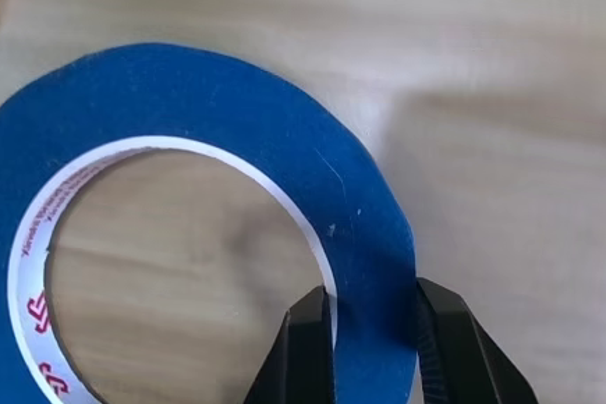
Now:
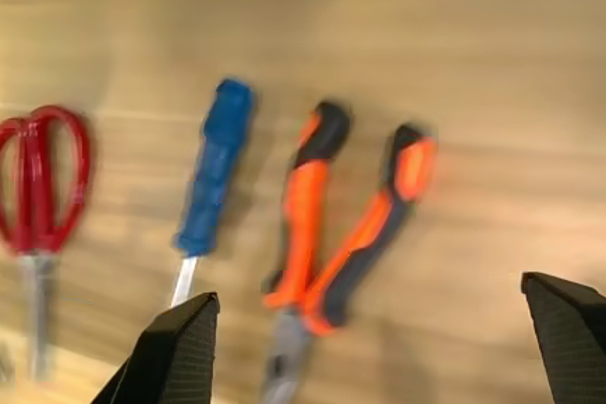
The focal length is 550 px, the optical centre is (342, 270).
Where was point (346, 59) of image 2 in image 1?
out of view
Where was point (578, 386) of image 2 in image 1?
on the gripper
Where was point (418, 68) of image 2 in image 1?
out of view
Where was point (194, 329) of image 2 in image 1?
on the gripper
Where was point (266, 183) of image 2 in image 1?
out of view
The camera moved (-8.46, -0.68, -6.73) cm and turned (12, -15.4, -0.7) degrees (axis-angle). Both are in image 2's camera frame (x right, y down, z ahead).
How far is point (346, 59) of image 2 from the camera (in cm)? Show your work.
Match in image 1: out of view, so can't triangulate
Estimated depth ≈ 25.1 cm
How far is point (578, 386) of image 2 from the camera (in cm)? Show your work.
Match in image 1: it moves with the camera, so can't triangulate
Estimated depth ≈ 10.0 cm
